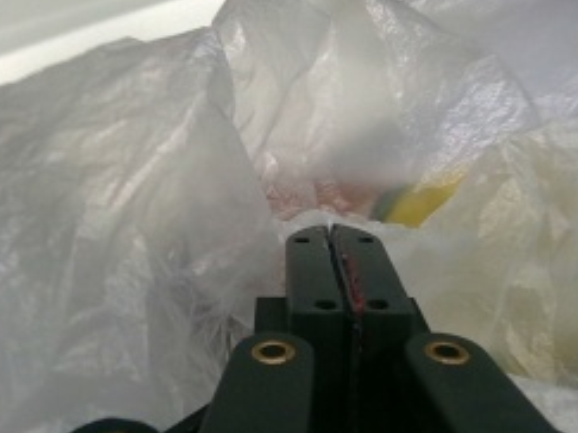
> Give the 3D distance separating the bag at [132, 193] and pixel [303, 201].
62 millimeters
> Tell me the distance between the camera and pixel [255, 113].
189 millimeters
> For my depth test, please say which of pixel [105, 227] and pixel [424, 189] is the farther object.
pixel [424, 189]
